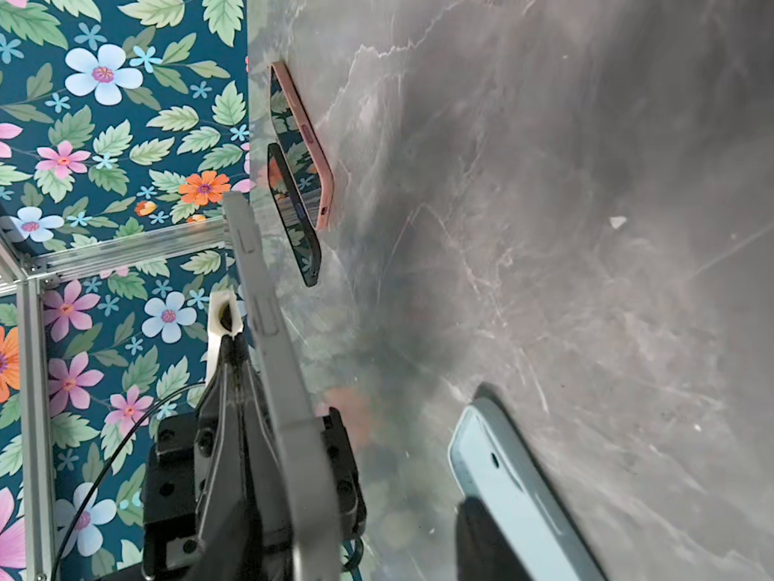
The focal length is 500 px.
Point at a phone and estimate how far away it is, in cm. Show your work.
Position in the image: (298, 139)
Edges: (271, 66), (328, 220)
Size in pixels = √((328 − 271)² + (220 − 66)²) = 164 px
Real size ≈ 16.4 cm
Depth = focal length × real size ÷ size in pixels = 500 × 16.4 ÷ 164 = 50.0 cm
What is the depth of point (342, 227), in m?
0.426
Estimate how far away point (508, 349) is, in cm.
23.4
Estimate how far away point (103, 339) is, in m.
0.865
